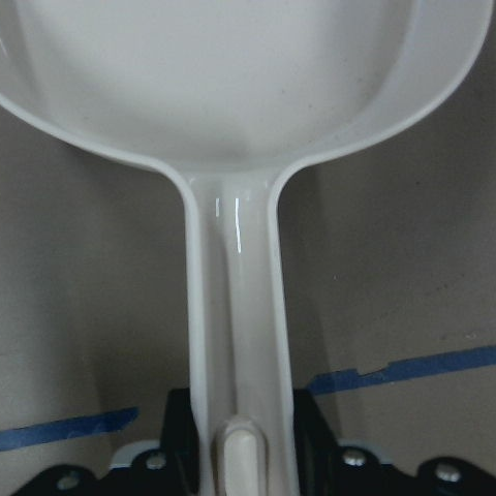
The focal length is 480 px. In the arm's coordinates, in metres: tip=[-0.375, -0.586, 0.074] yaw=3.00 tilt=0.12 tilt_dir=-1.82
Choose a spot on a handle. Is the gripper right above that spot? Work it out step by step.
Handle: pixel (239, 348)
Spot straight below the gripper: (239, 421)
Offset right in the image ≈ 0.001 m
Offset up in the image ≈ 0.023 m
Image right, in the arm's axes = (cos(yaw), sin(yaw)) = (cos(3.00), sin(3.00)) = (-0.990, 0.141)
Image up, in the arm's axes = (-sin(yaw), cos(yaw)) = (-0.141, -0.990)
Move = offset right * image right + offset up * image up = 0.001 * (-0.990, 0.141) + 0.023 * (-0.141, -0.990) = (-0.004, -0.023) m
Target = tip + move = (-0.375, -0.586) + (-0.004, -0.023) = (-0.379, -0.609) m
Length of the move = sqrt((-0.004)^2 + (-0.023)^2) = 0.023 m
Lined up (within 0.02 m)? 0.023 >= 0.02, so no
